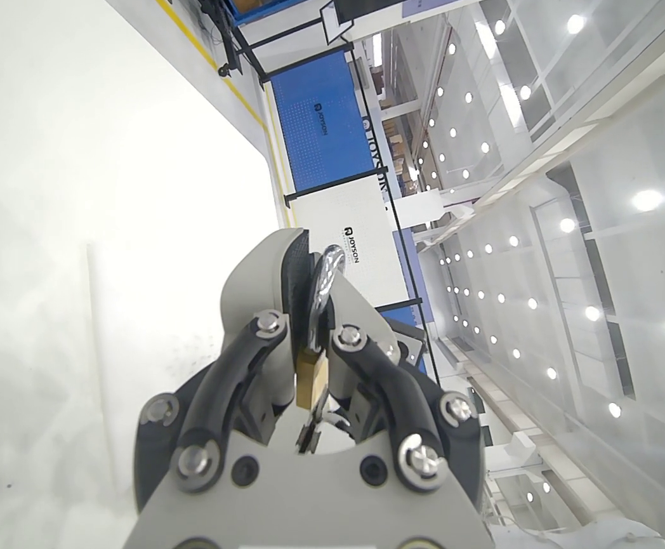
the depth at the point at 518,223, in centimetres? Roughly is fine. 531 cm.
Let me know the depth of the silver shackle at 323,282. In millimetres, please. 112 mm.
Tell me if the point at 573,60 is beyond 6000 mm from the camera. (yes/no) No.
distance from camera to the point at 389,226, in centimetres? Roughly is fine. 317 cm.
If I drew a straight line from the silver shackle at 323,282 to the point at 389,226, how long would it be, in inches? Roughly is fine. 124 in.
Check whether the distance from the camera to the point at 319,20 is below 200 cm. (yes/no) No.
